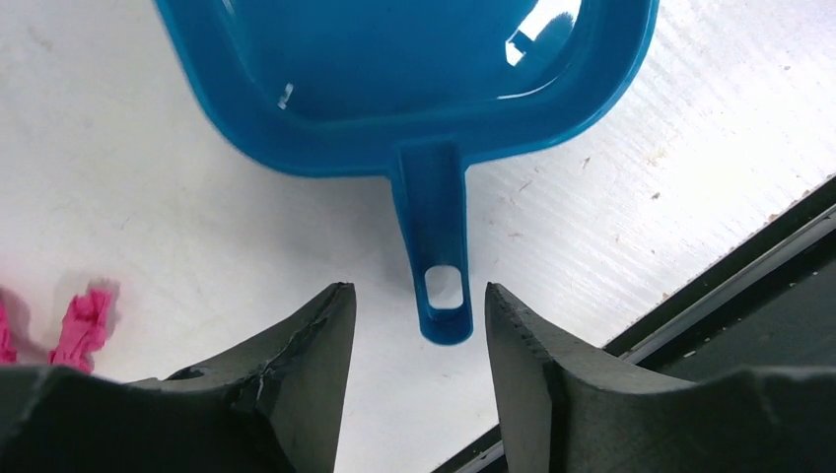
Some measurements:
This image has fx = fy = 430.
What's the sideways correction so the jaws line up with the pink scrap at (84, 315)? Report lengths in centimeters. left 13.6
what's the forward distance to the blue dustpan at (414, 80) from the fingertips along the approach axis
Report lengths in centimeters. 3.7
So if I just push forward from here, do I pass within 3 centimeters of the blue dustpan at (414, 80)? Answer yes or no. No
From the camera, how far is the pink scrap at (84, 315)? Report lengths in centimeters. 17.2
